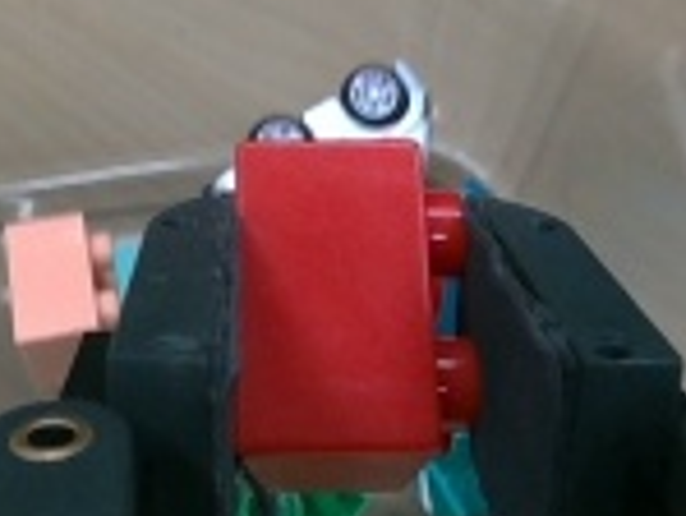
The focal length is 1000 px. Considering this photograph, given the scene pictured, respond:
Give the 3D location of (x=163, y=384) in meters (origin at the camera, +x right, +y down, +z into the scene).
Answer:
(-0.013, 0.009, 0.070)

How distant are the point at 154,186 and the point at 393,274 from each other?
19.9cm

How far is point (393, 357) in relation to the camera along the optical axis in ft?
0.297

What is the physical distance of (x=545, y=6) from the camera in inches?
9.46

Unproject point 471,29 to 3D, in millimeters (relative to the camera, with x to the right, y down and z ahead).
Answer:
(33, -60, 262)

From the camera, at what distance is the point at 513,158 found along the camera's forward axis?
0.281 meters

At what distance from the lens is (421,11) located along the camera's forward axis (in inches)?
10.33

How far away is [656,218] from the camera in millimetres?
214

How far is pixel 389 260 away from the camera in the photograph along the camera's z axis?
9.4 cm

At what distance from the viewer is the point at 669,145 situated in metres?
0.206

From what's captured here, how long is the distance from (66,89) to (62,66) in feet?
0.033

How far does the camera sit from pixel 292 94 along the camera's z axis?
0.933 feet
